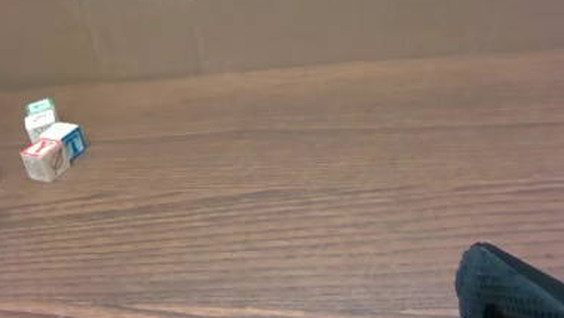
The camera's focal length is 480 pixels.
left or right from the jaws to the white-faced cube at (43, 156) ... left
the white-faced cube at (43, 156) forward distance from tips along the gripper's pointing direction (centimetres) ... 31.9
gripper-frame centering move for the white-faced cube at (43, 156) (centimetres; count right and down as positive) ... (-18.0, 17.9)
